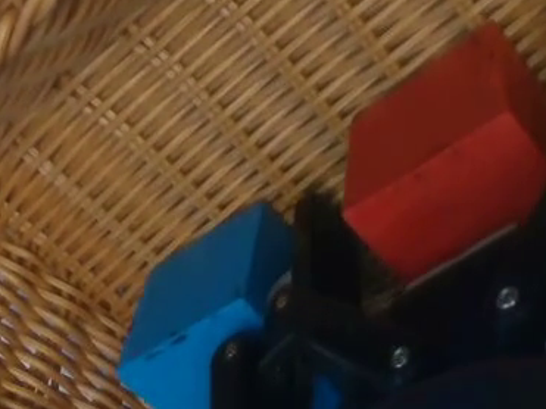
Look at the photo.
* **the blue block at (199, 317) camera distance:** 24.3 centimeters
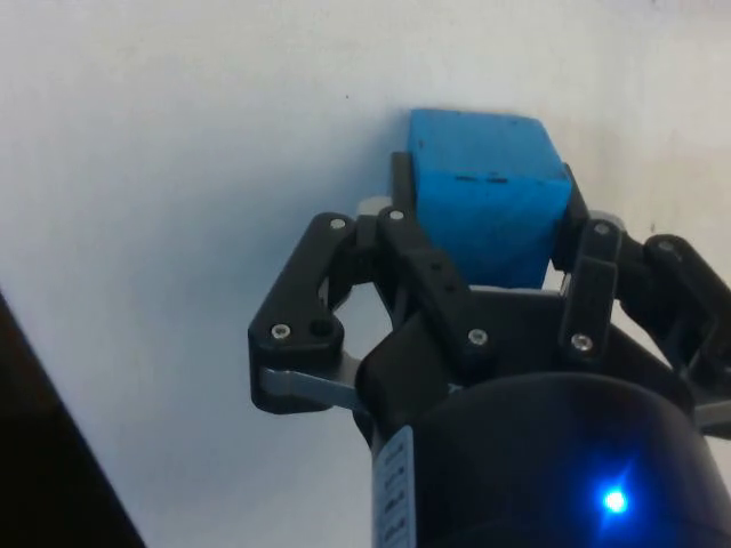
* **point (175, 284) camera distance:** 31.6 centimeters
